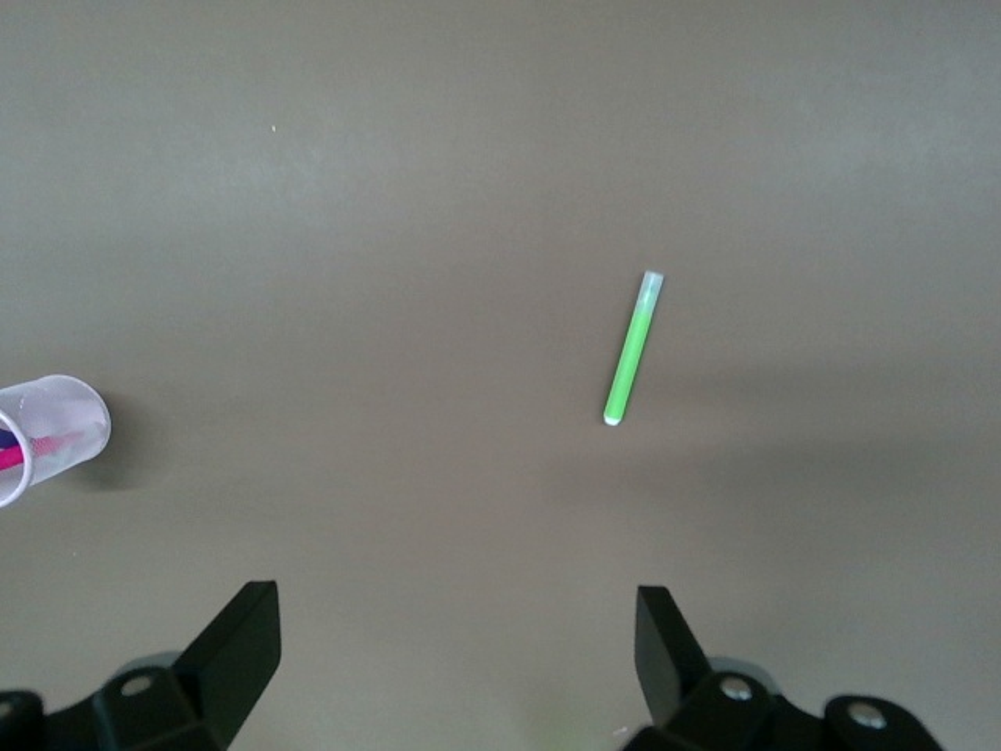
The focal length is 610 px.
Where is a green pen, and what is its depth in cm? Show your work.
Position in the image: (634, 349)
Edges: (610, 425), (654, 273)
Span in pixels = sqrt((654 - 610)**2 + (425 - 273)**2) = 158 px
Physical span ~ 13.3 cm
Distance from the camera = focal length * physical span / span in pixels = 610 * 13.3 / 158 = 51.3 cm
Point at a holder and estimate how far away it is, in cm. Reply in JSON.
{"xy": [61, 420], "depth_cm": 49.3}
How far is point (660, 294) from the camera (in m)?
0.506
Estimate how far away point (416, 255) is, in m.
0.505
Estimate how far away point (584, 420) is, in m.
0.532
